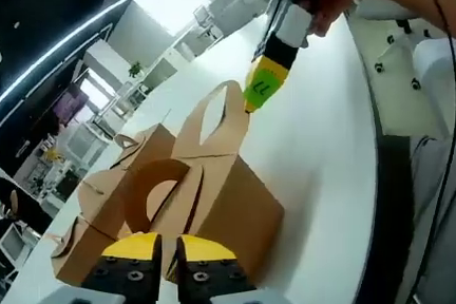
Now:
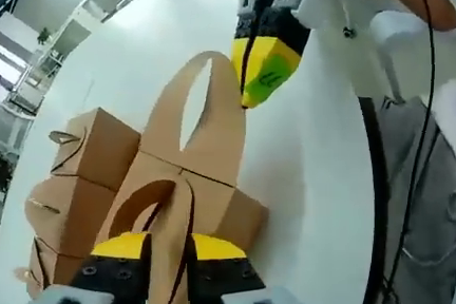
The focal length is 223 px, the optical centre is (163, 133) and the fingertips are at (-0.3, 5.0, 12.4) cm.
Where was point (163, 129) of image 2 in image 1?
[189, 131]
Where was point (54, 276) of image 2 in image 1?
[78, 241]
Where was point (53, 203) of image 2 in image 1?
[101, 187]
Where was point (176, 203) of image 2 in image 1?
[189, 180]
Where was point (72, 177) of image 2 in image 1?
[122, 171]
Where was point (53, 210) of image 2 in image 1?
[99, 192]
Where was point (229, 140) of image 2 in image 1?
[234, 135]
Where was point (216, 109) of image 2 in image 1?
[228, 115]
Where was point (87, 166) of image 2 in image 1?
[137, 163]
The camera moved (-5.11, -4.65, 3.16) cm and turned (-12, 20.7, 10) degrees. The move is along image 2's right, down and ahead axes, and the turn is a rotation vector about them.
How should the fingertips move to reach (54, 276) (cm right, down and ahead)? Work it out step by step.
Same point in image 1: (78, 241)
Lens distortion: too large to triangulate
Depth by eye: about 19.4 cm
Right of the camera: about -12.5 cm
Down from the camera: about 16.3 cm
Offset = (right, down, depth) - fingertips = (-12.5, 16.3, 19.4) - (-0.3, 5.0, 12.4) = (-12.2, 11.3, 7.0) cm
Would closing now pinch that exact spot? no
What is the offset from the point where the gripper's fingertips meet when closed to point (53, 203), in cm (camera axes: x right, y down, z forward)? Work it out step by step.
Same point in image 1: (101, 187)
Lens distortion: too large to triangulate
Depth by eye: about 23.7 cm
Right of the camera: about -13.4 cm
Down from the camera: about 8.4 cm
Offset = (right, down, depth) - fingertips = (-13.4, 8.4, 23.7) - (-0.3, 5.0, 12.4) = (-13.1, 3.4, 11.3) cm
Would closing now pinch that exact spot? no
